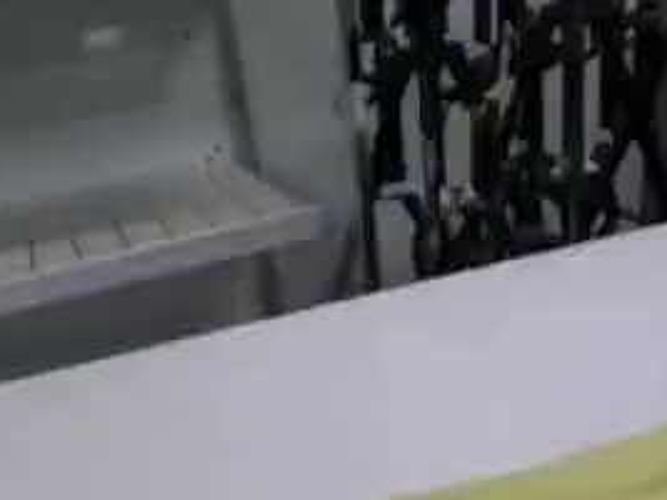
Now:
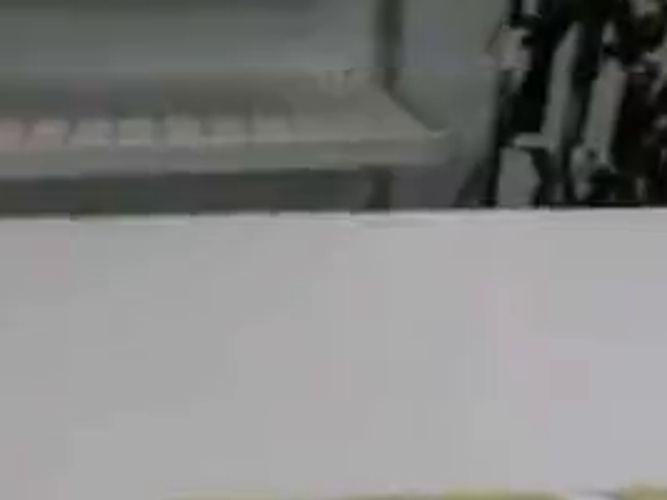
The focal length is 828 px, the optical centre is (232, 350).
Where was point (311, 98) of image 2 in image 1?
[177, 193]
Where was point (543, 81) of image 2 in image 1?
[397, 134]
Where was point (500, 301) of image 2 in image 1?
[418, 396]
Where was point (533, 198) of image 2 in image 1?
[412, 247]
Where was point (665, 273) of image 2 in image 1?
[570, 326]
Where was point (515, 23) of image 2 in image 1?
[357, 84]
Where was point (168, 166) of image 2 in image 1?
[48, 294]
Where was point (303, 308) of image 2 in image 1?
[219, 453]
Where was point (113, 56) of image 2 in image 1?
out of view
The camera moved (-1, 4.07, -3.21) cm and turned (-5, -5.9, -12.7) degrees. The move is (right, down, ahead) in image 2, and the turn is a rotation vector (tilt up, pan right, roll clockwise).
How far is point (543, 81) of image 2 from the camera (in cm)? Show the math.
Same point in image 1: (397, 134)
Lens distortion: small
Without the rotation = (397, 134) rotated by (5, 5.9, 12.7) degrees = (547, 102)
Disparity in y = 102 − 81 = 21 px
Pixels from centre = 102 − 350 = -248 px
Depth = (focal length × move down − pixels from centre × move ahead) ÷ disparity = (828 × 4.07 − (-248) × (-3.21)) ÷ 21 = (3369.96 − 796.08) ÷ 21 = 2573.88 ÷ 21 = 122.6 cm
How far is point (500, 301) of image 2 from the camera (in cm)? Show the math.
Same point in image 1: (418, 396)
Lens distortion: small
Without the rotation = (418, 396) rotated by (5, 5.9, 12.7) degrees = (501, 375)
Disparity in y = 375 − 301 = 74 px
Pixels from centre = 375 − 350 = 25 px
Depth = (focal length × move down − pixels from centre × move ahead) ÷ disparity = (828 × 4.07 − 25 × (-3.21)) ÷ 74 = (3369.96 − (-80.25)) ÷ 74 = 3450.21 ÷ 74 = 46.6 cm
